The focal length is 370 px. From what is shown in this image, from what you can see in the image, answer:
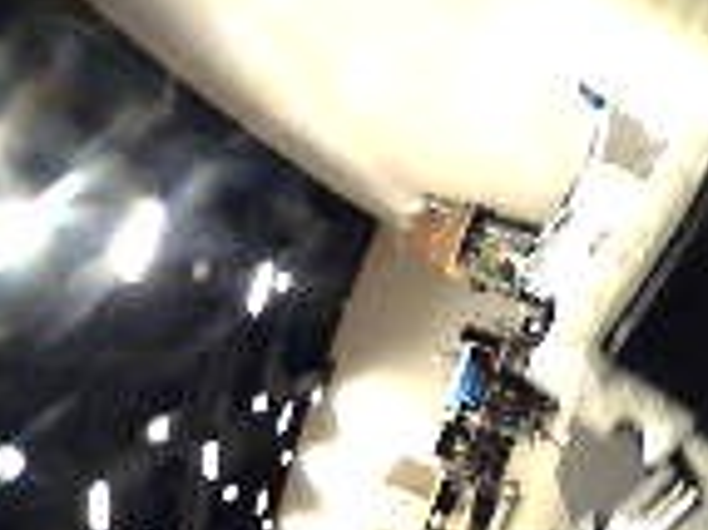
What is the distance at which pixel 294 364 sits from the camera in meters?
6.25

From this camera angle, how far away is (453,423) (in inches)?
215.11

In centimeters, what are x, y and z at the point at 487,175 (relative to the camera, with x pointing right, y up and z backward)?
(71.2, 49.1, -193.4)

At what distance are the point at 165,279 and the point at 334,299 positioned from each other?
3.12 metres

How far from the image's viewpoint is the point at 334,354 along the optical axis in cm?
687.2

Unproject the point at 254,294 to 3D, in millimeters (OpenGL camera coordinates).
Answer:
(-1255, -377, -4944)

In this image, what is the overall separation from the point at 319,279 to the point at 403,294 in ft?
4.67

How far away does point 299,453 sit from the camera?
6584 mm

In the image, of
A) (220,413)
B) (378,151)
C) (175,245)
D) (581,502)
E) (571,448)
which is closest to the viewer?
(581,502)

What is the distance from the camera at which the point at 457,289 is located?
591.9 cm

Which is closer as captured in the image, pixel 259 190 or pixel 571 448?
pixel 571 448

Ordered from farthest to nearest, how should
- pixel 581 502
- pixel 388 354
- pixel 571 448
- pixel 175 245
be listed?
pixel 388 354 → pixel 175 245 → pixel 571 448 → pixel 581 502

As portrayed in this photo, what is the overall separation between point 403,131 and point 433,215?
93.6cm

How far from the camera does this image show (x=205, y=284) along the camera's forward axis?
4471 mm

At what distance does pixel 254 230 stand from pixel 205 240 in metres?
0.70

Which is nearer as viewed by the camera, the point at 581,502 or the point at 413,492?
the point at 581,502

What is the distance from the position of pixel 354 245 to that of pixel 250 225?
2.22 meters

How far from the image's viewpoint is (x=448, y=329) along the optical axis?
5848 mm

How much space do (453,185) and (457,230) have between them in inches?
13.45

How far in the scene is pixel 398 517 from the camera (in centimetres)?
543.7

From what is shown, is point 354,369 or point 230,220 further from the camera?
point 354,369

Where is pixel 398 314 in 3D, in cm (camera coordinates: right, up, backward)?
(71.7, -83.8, -638.8)

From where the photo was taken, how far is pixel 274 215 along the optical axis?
16.279ft
